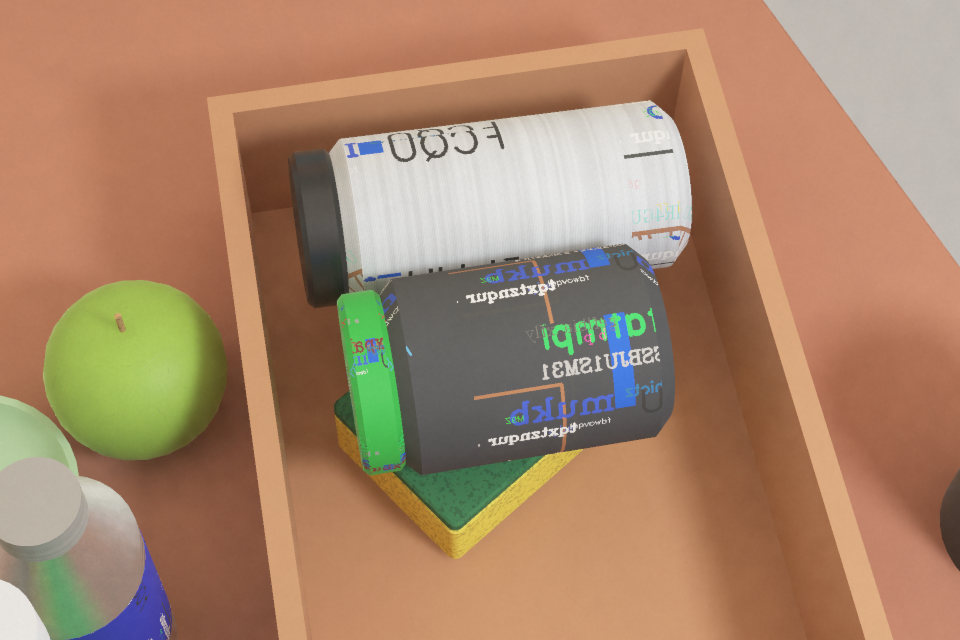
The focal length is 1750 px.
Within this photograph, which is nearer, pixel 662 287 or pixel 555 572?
pixel 555 572

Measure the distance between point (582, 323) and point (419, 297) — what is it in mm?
57

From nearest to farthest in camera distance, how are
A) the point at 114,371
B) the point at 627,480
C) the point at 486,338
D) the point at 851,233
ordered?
the point at 486,338, the point at 114,371, the point at 627,480, the point at 851,233

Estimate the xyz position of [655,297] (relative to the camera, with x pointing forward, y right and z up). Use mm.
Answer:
(608, 61, 8)

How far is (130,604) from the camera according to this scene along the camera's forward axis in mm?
583

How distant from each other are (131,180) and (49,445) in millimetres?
135

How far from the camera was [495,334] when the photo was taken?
23.53 inches

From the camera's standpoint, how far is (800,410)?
622mm

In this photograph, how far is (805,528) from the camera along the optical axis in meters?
0.634

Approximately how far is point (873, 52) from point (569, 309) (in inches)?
42.31

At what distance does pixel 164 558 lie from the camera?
0.672m

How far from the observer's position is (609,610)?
0.661 meters

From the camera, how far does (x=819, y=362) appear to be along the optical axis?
0.717m

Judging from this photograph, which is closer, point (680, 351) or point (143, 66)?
point (680, 351)

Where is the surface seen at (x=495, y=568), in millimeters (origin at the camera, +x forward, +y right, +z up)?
(668, 6, -95)

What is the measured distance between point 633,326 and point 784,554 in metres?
0.128

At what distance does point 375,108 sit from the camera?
0.697 metres

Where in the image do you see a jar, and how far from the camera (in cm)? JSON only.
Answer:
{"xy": [489, 196], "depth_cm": 63.6}
